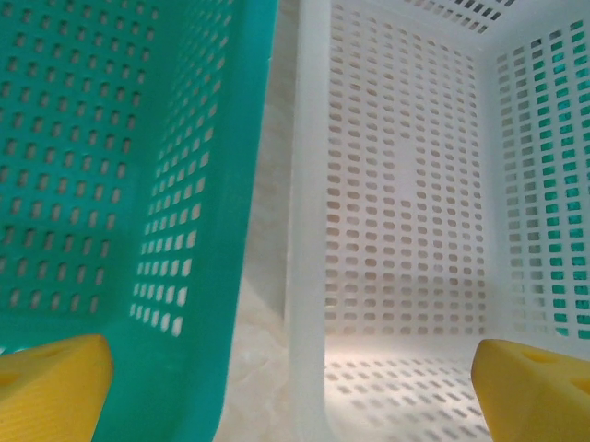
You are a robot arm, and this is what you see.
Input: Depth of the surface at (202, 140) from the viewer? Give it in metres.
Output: Around 0.153 m.
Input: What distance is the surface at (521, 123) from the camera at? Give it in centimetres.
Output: Maybe 30.6 cm.
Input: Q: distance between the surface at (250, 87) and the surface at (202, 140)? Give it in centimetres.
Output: ~3.0 cm
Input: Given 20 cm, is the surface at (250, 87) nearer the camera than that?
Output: Yep
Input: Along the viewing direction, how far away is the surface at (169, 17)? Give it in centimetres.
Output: Around 22.8 cm.
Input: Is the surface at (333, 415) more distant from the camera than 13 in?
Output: Nope
